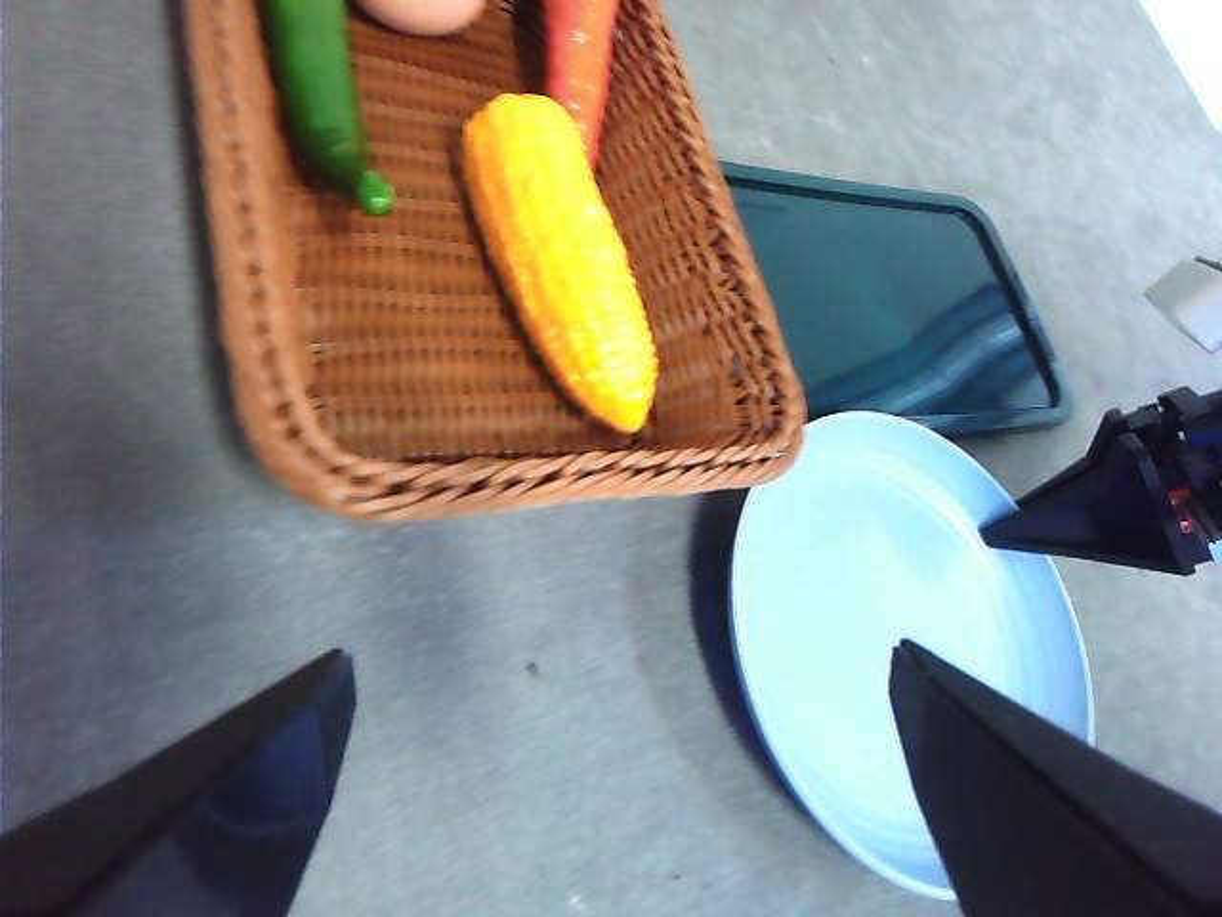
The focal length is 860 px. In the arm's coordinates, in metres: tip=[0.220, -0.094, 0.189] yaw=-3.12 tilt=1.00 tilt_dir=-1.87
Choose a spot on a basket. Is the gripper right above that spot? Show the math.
Basket: at (289, 342)
Spot straight below the gripper: (361, 848)
Error right in the picture ≈ -0.055 m
Error up in the picture ≈ 0.116 m
Picture right, in the arm's axes = (cos(yaw), sin(yaw)) = (cos(-3.12), sin(-3.12)) = (-1.000, -0.022)
Picture up, in the arm's axes = (-sin(yaw), cos(yaw)) = (0.022, -1.000)
Move = error right × picture right + error up × picture up = -0.055 × (-1.000, -0.022) + 0.116 × (0.022, -1.000) = (0.058, -0.115) m
New position = tip + move = (0.220, -0.094) + (0.058, -0.115) = (0.278, -0.209) m
Distance to move = √(0.058² + (-0.115)²) = 0.129 m
Lined up (within 0.02 m)? 0.129 ≥ 0.02, so no
